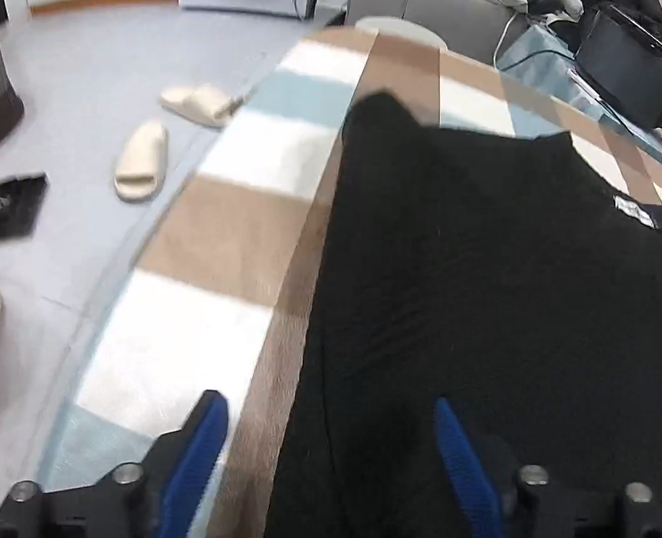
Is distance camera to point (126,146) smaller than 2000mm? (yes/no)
Yes
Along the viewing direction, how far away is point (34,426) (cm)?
Point (34,426) sits about 47.1cm away.
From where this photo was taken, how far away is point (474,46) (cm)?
The camera is 109.8cm from point (474,46).
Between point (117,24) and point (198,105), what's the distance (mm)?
Looks like 1015mm.
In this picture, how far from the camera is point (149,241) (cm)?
16.3cm, roughly.
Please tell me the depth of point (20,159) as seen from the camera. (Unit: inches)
It's roughly 31.2in from the lens.
